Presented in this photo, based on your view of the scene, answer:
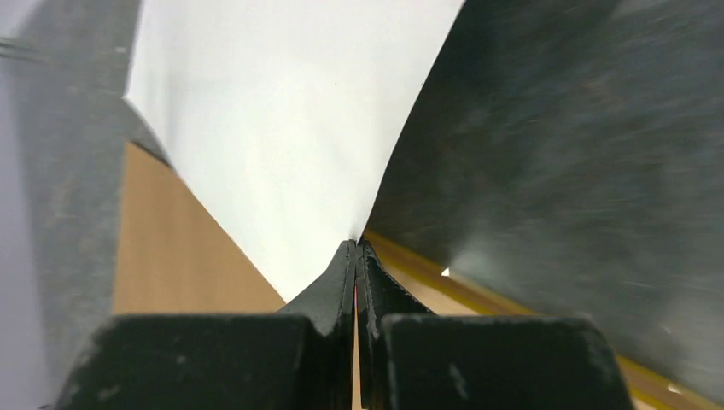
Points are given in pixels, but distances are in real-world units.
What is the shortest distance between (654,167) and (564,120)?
1.51 inches

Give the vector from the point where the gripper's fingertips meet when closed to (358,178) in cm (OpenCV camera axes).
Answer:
(0.0, -3.3, 6.5)

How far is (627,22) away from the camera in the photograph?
14.4cm

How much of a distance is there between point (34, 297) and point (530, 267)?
870mm

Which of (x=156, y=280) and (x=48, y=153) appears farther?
(x=48, y=153)

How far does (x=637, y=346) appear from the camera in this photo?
152 mm

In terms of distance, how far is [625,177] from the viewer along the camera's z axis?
14.9 cm

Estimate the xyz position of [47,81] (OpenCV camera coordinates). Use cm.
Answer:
(-46.3, -18.5, 54.1)

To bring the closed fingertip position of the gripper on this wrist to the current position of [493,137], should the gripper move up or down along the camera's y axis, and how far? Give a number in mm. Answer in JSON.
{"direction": "up", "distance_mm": 50}

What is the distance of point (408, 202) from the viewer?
8.18 inches

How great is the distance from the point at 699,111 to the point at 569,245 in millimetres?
67

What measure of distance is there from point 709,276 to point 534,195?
0.067m

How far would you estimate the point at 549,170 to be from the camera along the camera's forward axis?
0.541ft

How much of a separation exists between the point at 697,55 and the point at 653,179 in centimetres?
4.6

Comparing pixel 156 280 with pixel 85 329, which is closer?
pixel 156 280

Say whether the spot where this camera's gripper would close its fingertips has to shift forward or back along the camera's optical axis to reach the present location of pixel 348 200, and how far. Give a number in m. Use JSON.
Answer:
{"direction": "forward", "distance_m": 0.070}

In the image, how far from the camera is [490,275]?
0.185 m

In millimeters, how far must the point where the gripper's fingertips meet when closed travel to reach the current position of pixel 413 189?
69

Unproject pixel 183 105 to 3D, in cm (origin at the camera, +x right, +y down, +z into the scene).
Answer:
(-15.8, -9.0, 32.9)

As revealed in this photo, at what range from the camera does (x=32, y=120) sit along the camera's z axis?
59.7cm

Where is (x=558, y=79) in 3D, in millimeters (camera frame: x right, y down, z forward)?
(86, -55, 160)

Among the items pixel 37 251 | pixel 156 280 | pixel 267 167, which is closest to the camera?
pixel 267 167

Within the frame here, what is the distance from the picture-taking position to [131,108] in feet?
1.288

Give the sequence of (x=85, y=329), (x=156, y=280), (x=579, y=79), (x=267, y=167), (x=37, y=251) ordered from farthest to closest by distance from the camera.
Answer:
(x=37, y=251) → (x=85, y=329) → (x=156, y=280) → (x=267, y=167) → (x=579, y=79)

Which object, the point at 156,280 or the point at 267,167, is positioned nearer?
the point at 267,167

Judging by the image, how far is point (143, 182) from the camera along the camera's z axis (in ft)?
1.255

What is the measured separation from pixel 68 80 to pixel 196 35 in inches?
12.51
